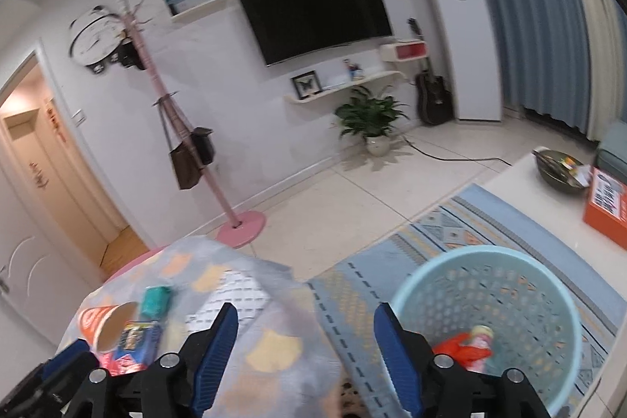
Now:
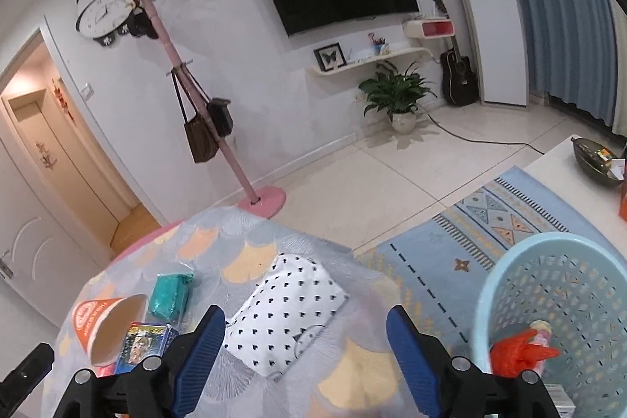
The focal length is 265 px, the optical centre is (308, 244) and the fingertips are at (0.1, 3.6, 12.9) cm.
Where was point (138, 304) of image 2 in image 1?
[131, 309]
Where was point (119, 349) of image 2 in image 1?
[118, 341]
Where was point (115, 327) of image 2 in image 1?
[115, 325]
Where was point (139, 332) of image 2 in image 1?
[133, 328]
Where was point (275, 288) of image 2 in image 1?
[221, 293]
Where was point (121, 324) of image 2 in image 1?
[119, 323]
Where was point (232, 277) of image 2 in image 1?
[199, 288]
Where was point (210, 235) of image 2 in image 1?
[186, 258]
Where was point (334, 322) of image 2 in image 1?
[260, 315]
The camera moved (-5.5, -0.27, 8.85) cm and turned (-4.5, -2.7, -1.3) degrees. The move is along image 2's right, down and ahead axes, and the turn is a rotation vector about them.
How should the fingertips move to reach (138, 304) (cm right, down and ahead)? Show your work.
In image 1: (131, 309)
Lens distortion: too large to triangulate
Depth by eye ≈ 23.8 cm
Right of the camera ≈ -18.5 cm
Down from the camera ≈ 6.5 cm
Offset = (right, down, depth) - fingertips = (-18.5, 6.5, 23.8) - (0.1, 3.6, 12.9) = (-18.6, 2.9, 10.9) cm
If I closed now, would that point be between the fingertips? no
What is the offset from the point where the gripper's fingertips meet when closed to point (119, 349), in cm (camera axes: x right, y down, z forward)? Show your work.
In image 1: (118, 341)
Lens distortion: too large to triangulate
Depth by eye ≈ 19.5 cm
Right of the camera ≈ -18.6 cm
Down from the camera ≈ 10.3 cm
Offset = (right, down, depth) - fingertips = (-18.6, 10.3, 19.5) - (0.1, 3.6, 12.9) = (-18.7, 6.7, 6.6) cm
If I closed now, would that point be between the fingertips? no
